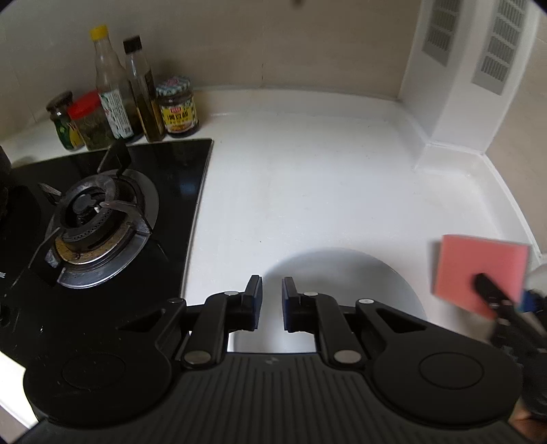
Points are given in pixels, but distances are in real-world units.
Question: distance from point (474, 299) to point (386, 66)?
Answer: Approximately 16.7 in.

Question: Estimate the distance from the camera to point (385, 214).
Answer: 13.1 in.

Question: At what distance from the camera does point (199, 115) appear?
Answer: That's 18.3 in.

Question: Work out how far point (386, 66) is from the camera's viewpoint.
Answer: The camera is 15.3 in from point (386, 66).

